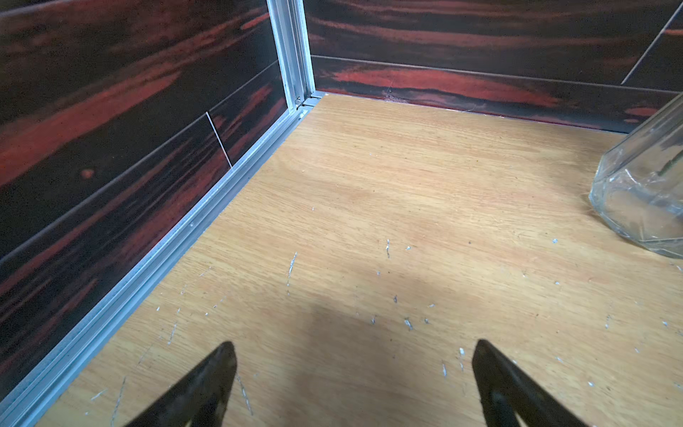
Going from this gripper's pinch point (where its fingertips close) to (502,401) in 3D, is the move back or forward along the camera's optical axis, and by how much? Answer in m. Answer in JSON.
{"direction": "back", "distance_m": 0.018}

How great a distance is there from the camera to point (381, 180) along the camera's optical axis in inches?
10.57

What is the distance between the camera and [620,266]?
0.195m

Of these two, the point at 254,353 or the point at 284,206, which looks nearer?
the point at 254,353

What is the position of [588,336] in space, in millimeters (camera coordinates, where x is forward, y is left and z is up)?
(164, -164, -77)

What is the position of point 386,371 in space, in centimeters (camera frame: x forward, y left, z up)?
(15.4, -2.4, -9.4)

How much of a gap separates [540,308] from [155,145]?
0.370 m

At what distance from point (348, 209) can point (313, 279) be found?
7.8 centimetres

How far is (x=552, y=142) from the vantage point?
301 mm

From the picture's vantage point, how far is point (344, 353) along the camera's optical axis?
161 mm

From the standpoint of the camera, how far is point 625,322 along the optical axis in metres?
0.169

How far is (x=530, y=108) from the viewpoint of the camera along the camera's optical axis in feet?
1.153

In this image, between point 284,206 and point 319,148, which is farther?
point 319,148

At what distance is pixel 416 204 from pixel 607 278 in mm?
158

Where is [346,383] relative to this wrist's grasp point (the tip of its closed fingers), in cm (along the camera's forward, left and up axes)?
(5.5, 0.2, -4.8)

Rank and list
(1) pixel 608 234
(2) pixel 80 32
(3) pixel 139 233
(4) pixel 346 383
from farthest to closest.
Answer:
1. (3) pixel 139 233
2. (1) pixel 608 234
3. (2) pixel 80 32
4. (4) pixel 346 383

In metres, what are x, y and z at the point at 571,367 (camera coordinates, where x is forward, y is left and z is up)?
(0.153, -0.142, -0.091)

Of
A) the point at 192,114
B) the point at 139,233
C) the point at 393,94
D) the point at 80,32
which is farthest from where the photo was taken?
the point at 393,94

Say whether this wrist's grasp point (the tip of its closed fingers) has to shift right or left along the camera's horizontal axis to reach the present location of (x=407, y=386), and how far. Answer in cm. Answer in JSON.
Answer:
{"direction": "right", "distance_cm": 3.6}

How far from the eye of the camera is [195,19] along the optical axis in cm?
25.5

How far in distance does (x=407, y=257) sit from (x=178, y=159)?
26.8 cm

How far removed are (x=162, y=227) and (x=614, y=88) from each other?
22.29 inches

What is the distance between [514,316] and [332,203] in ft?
0.578

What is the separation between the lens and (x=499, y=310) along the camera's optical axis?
176 millimetres

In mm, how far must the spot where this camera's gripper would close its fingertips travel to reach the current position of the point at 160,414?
60

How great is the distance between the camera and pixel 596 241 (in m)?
0.210
